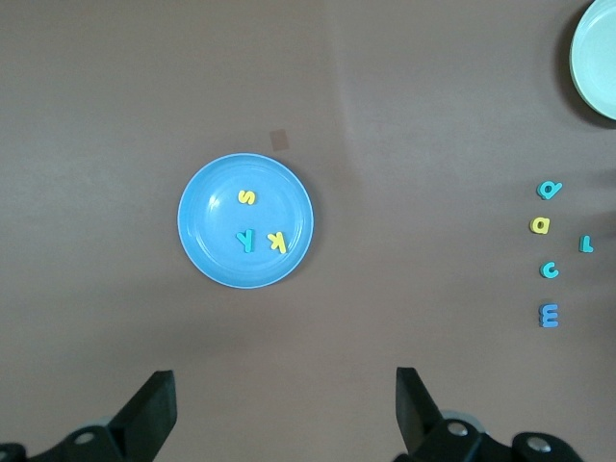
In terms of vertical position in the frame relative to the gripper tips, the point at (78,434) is further down.
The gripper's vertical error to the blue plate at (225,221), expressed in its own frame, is 4.7 cm up.
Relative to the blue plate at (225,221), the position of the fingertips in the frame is lower.
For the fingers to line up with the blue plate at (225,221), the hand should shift 11.9 cm to the left.
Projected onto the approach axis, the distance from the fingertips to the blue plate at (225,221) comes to 40.5 cm.
